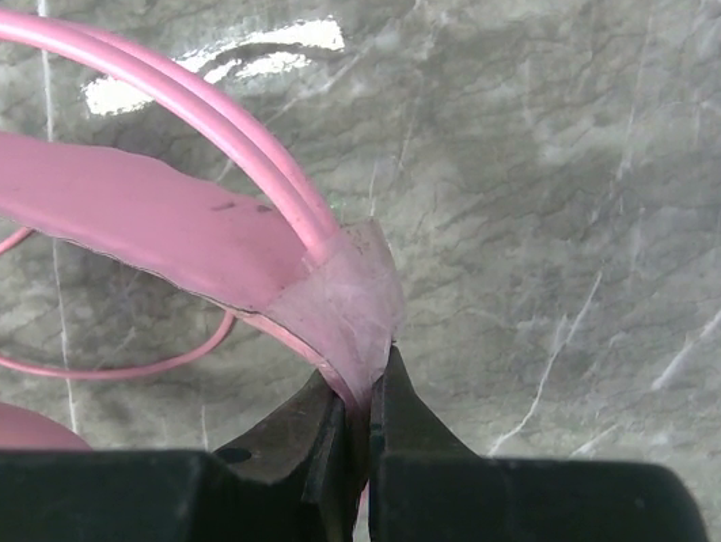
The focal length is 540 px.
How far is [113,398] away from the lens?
0.281 meters

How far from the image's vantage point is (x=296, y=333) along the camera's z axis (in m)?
0.112

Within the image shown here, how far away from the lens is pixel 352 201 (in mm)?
215

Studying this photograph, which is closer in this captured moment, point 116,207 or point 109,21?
point 116,207

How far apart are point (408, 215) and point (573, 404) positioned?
110 millimetres

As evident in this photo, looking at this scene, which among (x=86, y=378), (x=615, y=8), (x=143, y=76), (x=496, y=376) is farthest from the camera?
(x=86, y=378)

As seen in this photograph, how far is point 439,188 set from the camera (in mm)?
206

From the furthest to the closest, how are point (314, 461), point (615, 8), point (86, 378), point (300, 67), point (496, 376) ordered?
1. point (86, 378)
2. point (496, 376)
3. point (300, 67)
4. point (615, 8)
5. point (314, 461)

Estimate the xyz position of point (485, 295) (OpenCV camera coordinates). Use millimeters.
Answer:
(51, 10, 217)

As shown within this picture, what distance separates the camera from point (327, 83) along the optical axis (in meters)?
0.201

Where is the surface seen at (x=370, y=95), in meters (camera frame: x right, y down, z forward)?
(0.004, -0.065, 0.199)

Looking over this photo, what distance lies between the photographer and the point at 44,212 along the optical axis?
0.109m

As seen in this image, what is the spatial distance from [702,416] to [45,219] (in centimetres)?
24.4

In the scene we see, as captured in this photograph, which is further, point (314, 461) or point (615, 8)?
point (615, 8)

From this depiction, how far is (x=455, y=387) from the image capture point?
0.773ft

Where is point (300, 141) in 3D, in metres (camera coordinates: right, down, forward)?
(-0.023, -0.050, 0.211)

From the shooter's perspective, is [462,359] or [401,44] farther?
[462,359]

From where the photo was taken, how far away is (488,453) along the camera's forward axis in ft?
0.801

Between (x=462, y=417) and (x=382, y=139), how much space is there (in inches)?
5.05

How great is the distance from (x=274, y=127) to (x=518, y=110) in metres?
0.092

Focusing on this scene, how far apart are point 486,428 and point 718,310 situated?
0.107m

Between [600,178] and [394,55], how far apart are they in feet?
0.286

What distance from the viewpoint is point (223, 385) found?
0.262 m
